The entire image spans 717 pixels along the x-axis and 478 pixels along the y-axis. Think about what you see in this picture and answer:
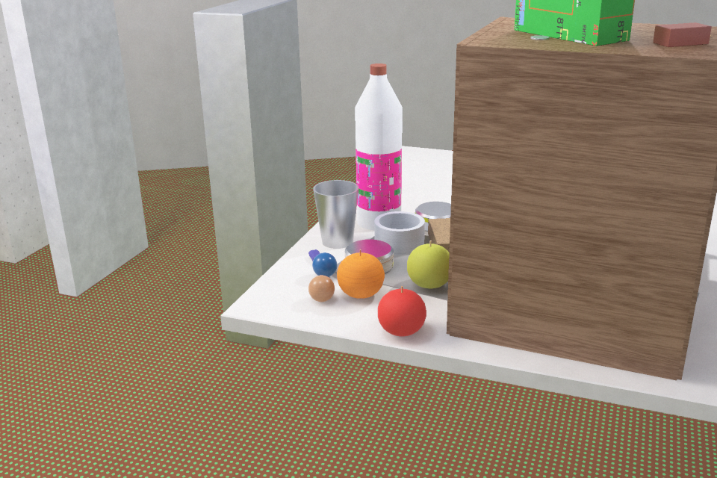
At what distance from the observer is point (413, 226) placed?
145.1 cm

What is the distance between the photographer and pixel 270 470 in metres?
2.130

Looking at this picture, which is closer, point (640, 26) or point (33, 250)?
point (640, 26)

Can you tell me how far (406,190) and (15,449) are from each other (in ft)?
4.632

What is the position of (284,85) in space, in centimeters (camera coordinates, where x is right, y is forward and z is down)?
(-24.3, 254.4, -50.6)

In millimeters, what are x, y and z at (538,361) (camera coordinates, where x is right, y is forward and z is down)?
(253, 1080, 171)

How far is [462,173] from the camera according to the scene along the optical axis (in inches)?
40.70

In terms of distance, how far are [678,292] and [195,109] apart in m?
3.704

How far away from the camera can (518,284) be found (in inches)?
41.95

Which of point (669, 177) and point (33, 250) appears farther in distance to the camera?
point (33, 250)

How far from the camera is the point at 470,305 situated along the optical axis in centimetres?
110.9

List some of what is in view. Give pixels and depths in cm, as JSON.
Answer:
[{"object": "ball", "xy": [321, 288], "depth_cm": 122.0}]

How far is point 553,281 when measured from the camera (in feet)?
3.424

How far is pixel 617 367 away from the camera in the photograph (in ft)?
3.466

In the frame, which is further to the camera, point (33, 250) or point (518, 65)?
point (33, 250)

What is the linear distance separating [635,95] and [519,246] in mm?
248

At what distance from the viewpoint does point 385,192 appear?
4.811ft

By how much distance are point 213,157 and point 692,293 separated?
1748 millimetres
